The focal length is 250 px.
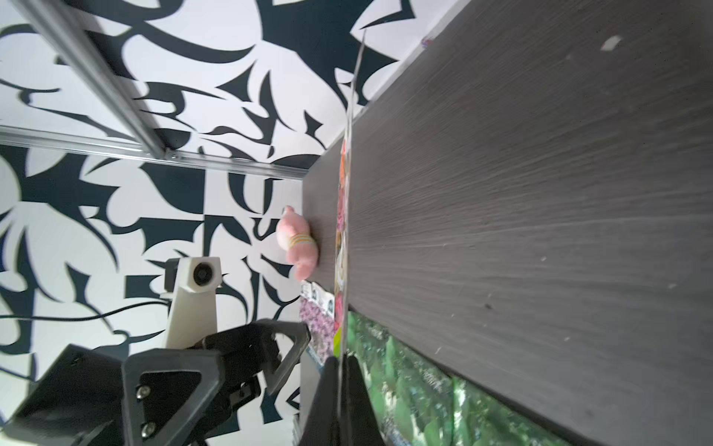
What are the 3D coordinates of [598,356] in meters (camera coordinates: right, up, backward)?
(0.142, -0.068, -0.139)

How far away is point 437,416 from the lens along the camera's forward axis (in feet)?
0.806

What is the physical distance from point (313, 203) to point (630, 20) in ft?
2.069

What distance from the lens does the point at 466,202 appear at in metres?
0.225

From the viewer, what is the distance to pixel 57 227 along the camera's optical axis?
2.032 ft

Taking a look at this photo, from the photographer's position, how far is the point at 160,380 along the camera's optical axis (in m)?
0.158

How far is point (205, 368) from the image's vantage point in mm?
148

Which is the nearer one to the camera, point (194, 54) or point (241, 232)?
point (194, 54)

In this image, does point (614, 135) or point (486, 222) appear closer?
point (614, 135)

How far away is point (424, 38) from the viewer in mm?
298

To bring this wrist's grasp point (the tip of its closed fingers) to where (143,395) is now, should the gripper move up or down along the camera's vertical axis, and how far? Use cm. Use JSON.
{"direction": "down", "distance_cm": 4.7}

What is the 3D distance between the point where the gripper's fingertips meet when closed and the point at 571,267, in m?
0.152

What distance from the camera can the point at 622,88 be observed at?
136 millimetres

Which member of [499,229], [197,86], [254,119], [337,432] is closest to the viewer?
[337,432]

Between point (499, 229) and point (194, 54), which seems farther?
point (194, 54)

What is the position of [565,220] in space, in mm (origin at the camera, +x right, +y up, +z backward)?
(139, 3, -156)

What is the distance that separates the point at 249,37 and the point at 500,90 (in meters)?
0.326

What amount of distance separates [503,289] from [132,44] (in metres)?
0.542

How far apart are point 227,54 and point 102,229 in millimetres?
589

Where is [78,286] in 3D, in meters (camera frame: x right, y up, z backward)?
(-0.666, -0.144, -0.626)

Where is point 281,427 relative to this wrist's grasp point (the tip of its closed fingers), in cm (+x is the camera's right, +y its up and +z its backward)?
(-19.5, -53.6, -68.1)

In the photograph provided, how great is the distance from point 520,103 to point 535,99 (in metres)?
0.011

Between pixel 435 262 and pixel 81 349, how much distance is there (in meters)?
0.329

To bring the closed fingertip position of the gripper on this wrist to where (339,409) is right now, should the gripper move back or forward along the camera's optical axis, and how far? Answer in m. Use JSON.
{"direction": "back", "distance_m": 0.025}

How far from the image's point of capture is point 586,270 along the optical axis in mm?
145

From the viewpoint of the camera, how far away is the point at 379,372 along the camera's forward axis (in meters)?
0.346

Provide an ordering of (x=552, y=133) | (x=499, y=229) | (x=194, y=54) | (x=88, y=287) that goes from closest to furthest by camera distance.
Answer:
1. (x=552, y=133)
2. (x=499, y=229)
3. (x=194, y=54)
4. (x=88, y=287)
